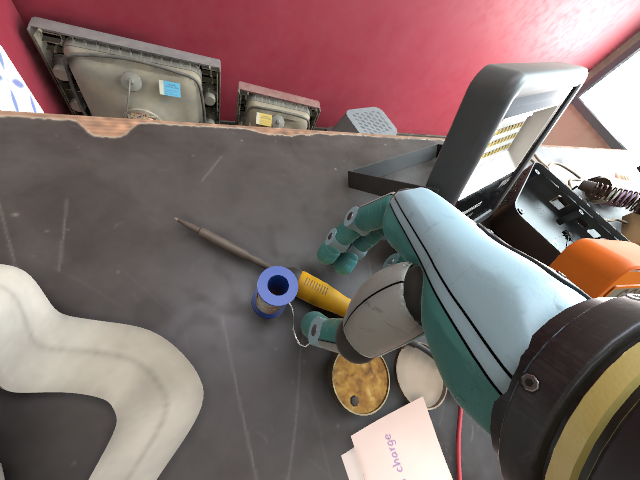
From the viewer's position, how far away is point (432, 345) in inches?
3.22

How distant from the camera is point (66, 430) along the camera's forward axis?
5.31 inches

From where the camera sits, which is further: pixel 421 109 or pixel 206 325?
pixel 421 109

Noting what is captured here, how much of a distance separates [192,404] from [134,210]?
0.462 ft

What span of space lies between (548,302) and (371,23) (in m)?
1.266

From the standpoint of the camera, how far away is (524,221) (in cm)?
30.0

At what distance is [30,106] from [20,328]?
0.938 metres

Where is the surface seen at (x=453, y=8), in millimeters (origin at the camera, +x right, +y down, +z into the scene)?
(530, -920, 1038)

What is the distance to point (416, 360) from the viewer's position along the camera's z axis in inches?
8.57

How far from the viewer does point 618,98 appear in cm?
153.8

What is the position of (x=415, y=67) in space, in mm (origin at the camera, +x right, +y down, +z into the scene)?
(452, -816, 1236)

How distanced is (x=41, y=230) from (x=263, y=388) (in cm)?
17.7

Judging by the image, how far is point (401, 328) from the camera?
9.6 centimetres

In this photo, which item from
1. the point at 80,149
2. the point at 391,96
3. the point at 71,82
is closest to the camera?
the point at 80,149

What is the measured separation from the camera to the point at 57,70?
2.506 feet

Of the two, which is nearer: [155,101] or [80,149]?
[80,149]

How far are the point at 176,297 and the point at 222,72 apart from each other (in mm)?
1103

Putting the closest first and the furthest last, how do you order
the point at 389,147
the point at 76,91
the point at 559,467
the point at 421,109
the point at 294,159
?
the point at 559,467, the point at 294,159, the point at 389,147, the point at 76,91, the point at 421,109

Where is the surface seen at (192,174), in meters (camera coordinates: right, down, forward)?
(-0.110, -0.056, 0.225)

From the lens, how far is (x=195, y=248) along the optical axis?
19.8 centimetres

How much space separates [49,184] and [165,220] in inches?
3.05

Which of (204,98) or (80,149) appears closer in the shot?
(80,149)

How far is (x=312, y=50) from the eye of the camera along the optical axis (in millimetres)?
1025
